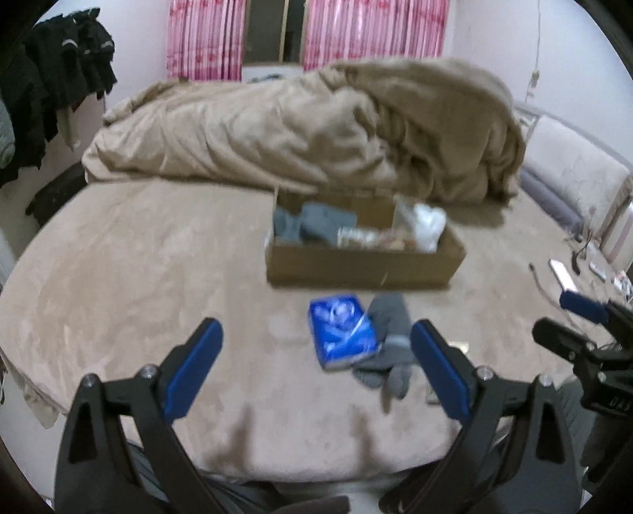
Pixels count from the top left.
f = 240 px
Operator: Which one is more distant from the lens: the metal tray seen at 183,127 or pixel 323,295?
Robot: Not in frame.
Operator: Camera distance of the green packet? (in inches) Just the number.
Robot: Green packet not visible.
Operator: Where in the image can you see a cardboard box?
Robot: 364,267
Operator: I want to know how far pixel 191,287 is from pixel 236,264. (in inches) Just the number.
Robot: 2.6
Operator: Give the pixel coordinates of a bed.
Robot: 119,277
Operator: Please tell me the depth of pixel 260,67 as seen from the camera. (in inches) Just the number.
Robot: 81.1
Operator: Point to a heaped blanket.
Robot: 317,131
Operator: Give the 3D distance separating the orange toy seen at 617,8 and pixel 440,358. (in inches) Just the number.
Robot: No orange toy in this image.
